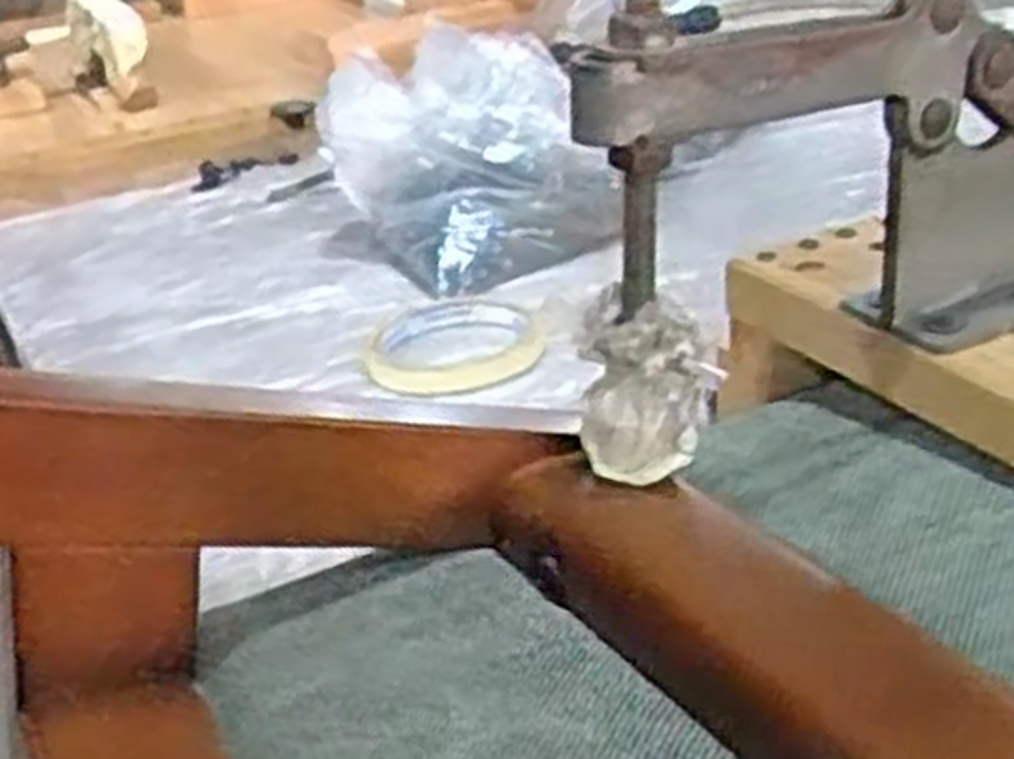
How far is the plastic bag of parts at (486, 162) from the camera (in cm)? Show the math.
Endpoints: (432, 29), (525, 277)
Actual span ≈ 15.6 cm
Apparent span = √((525 - 432)² + (277 - 29)²) = 265 px
Focal length ≈ 1330 px
Depth = focal length × actual span / apparent span = 1330 × 15.6 / 265 = 78.3 cm
